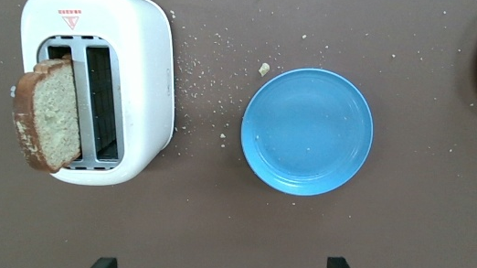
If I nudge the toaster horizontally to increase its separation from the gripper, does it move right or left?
left
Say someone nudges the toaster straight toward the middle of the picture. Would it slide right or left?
right
